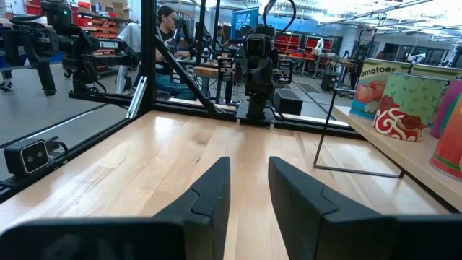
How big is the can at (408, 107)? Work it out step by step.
Real span ≈ 8.3 cm
Endpoints: (397, 138), (420, 76)
Span in the image = √((420 − 397)² + (138 − 76)²) = 66 px
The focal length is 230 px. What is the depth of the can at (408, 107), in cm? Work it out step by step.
Depth = focal length × real span ÷ span in the image = 230 × 8.3 ÷ 66 = 28.9 cm
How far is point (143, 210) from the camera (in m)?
0.34
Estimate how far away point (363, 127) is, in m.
0.36
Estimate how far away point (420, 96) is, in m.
0.29
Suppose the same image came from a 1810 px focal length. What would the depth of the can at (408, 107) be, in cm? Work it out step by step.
Depth = focal length × real span ÷ span in the image = 1810 × 8.3 ÷ 66 = 227.6 cm
